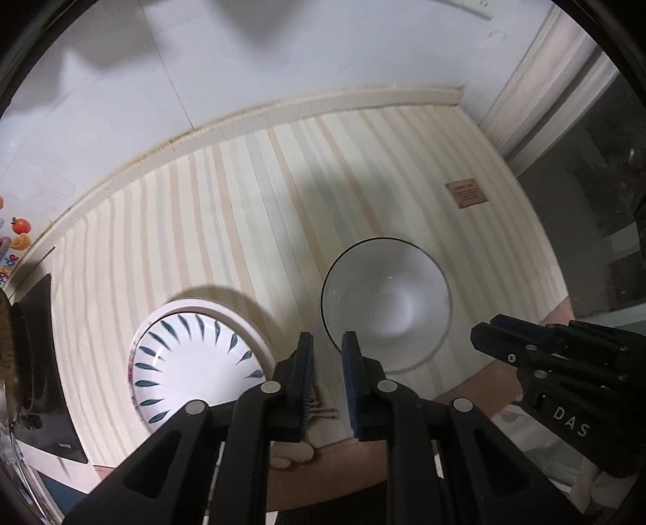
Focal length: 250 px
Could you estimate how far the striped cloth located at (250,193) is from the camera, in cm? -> 32.3
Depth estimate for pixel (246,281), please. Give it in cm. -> 30.2
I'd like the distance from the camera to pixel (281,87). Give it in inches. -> 11.4
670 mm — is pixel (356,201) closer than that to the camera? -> yes
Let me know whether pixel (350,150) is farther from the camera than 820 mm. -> no
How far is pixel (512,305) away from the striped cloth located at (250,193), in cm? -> 45.1
